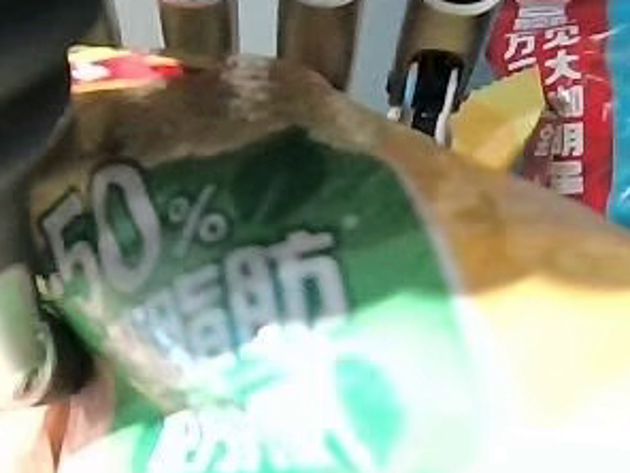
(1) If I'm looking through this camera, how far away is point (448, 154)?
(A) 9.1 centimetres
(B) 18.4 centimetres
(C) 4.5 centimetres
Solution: A
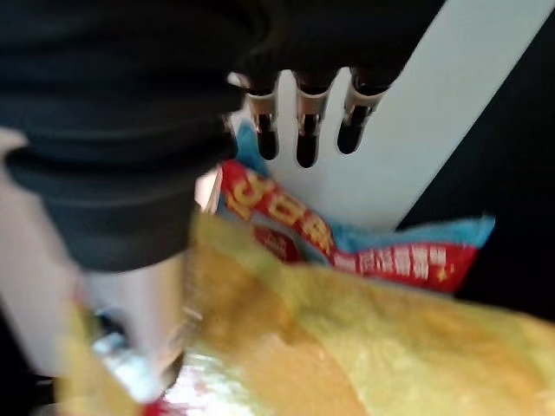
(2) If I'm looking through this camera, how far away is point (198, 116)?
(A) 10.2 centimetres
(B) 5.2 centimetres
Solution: B
